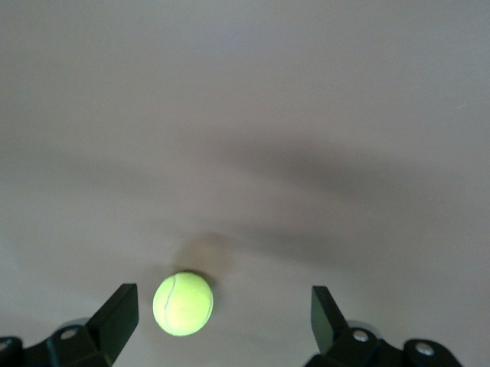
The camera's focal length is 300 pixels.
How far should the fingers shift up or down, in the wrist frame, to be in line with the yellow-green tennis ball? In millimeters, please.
86 mm down

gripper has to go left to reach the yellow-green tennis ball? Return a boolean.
true

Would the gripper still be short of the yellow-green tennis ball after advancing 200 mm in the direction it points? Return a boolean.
false

